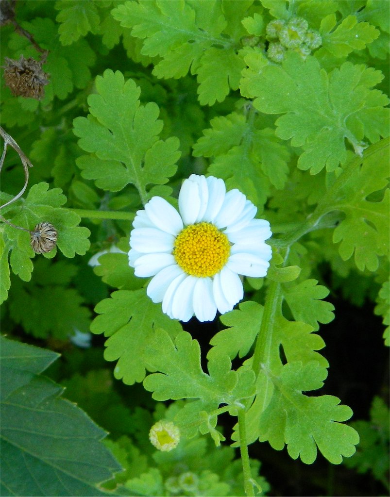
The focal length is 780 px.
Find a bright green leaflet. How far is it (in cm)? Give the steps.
Location: (123, 139)
Edge pixels: (98, 76), (148, 197)
Apparent size = sqrt((148 - 98)^2 + (197 - 76)^2) = 131 px
True size: about 2.2 cm
Distance from the camera = focal length * true size / apparent size = 780 * 2.2 / 131 = 13.1 cm
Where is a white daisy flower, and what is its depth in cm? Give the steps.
Location: (199, 249)
Edge pixels: (152, 301), (245, 197)
Apparent size = sqrt((245 - 152)^2 + (301 - 197)^2) = 140 px
True size: about 2.2 cm
Distance from the camera = focal length * true size / apparent size = 780 * 2.2 / 140 = 12.3 cm
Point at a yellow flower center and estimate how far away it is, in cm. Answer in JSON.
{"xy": [201, 250], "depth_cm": 12.2}
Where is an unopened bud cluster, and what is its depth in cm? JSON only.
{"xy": [291, 38], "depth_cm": 13.1}
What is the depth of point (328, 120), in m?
0.13
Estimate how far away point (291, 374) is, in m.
0.13
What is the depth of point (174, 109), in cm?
15.8
